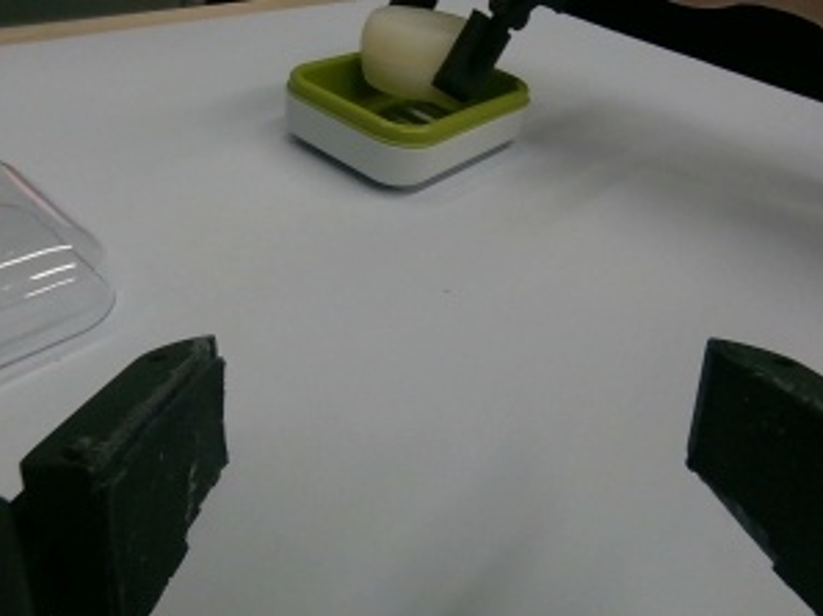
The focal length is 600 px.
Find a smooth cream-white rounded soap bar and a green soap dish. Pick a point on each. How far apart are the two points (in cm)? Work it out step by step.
Smooth cream-white rounded soap bar: pixel (412, 34), depth ≈ 31.3 cm
Green soap dish: pixel (404, 142), depth ≈ 29.2 cm
Gap in the image plane ≈ 6.3 cm
Depth gap = 31.3 - 29.2 = 2.1 cm
Straight-line distance = √(gap in the image plane² + depth gap²) = √(6.3² + 2.1²) = 6.6 cm
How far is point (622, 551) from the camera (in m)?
0.185
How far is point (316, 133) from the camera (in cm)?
31.8
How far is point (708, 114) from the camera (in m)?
0.491
